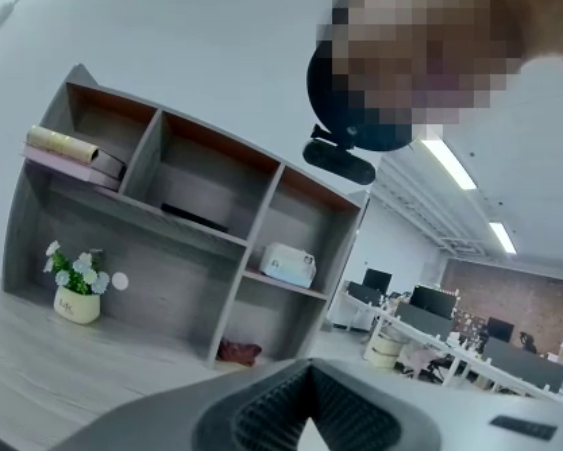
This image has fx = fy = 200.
The camera sees pixel x=471, y=161 at a depth of 180.1 cm.
Measured from the camera, pixel x=362, y=251 is 348.7 cm away.
The segment joining pixel x=228, y=180 and pixel x=362, y=251 has a length of 339.1 cm.
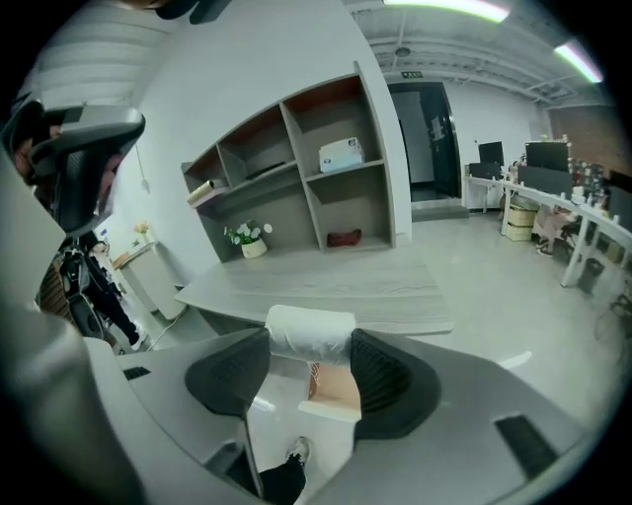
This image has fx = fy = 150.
The camera sees the white roll @ x=309, y=334 at a depth of 9.3 cm.
Measured from the camera, pixel x=368, y=261 is 41.5 cm away.
The segment joining pixel x=269, y=238 and the white roll @ x=309, y=334 has a length of 69.3 cm.
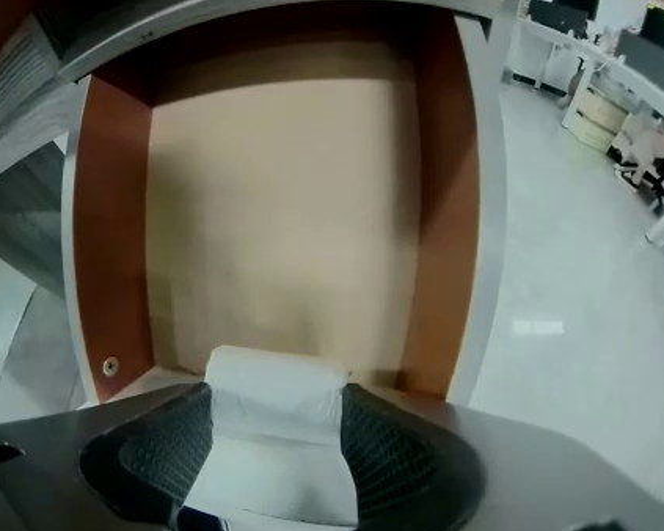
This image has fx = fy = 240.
The camera sees the open drawer @ x=286, y=205 at a depth of 12.8 cm.
Measured from the camera, pixel x=143, y=154 is 11.7 cm away.
The segment joining the open drawer @ x=286, y=205 and pixel x=143, y=154 has a length of 10.5 cm.
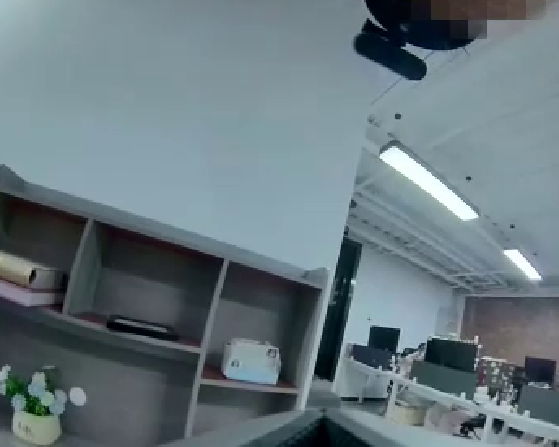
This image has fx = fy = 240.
The camera sees pixel x=371, y=366 at a depth of 261.2 cm.
Measured from the camera, pixel x=220, y=382 is 44.9 cm away.
The segment joining pixel x=306, y=290 and pixel x=371, y=366 has a length of 277.6 cm.
